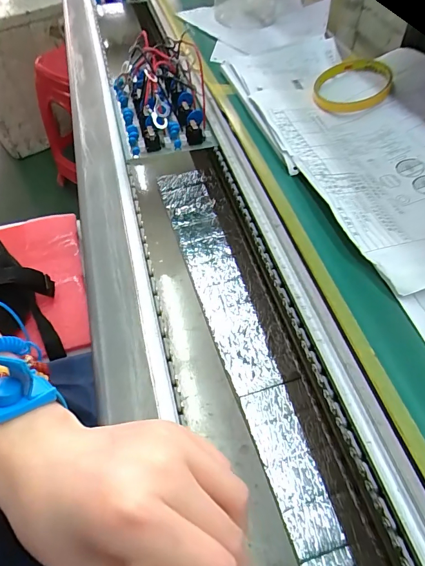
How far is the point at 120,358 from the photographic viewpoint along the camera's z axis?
9.58 inches

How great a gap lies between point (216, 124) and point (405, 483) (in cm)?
37.0

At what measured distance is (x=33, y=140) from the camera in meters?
1.55

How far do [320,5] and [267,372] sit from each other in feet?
1.57

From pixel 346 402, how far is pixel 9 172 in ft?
7.04

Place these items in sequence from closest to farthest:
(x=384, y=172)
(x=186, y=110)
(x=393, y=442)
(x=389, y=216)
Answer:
1. (x=393, y=442)
2. (x=389, y=216)
3. (x=384, y=172)
4. (x=186, y=110)

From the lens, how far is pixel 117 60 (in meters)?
1.05

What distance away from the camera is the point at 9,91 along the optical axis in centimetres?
143.1

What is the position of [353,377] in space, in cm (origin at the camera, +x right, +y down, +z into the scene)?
(9.1, 6.1, 23.6)

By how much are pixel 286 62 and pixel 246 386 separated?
406 mm

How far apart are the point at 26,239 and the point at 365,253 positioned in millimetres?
593

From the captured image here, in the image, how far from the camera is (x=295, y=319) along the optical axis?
0.28 meters

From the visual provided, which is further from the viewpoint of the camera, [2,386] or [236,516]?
[2,386]

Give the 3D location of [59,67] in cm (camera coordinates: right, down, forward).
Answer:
(-46.6, -65.4, 110.5)

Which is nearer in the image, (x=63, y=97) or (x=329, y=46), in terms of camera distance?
(x=329, y=46)

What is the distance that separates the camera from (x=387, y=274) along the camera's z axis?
27.7 cm

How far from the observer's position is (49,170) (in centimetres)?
180.9

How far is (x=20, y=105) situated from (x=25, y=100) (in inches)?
1.27

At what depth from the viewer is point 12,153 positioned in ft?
5.24

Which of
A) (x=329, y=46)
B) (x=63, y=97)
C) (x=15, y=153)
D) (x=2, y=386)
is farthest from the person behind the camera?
(x=15, y=153)

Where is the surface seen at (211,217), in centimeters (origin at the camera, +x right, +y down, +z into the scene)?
(-0.2, -8.5, 46.9)

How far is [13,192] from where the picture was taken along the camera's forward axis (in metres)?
1.93
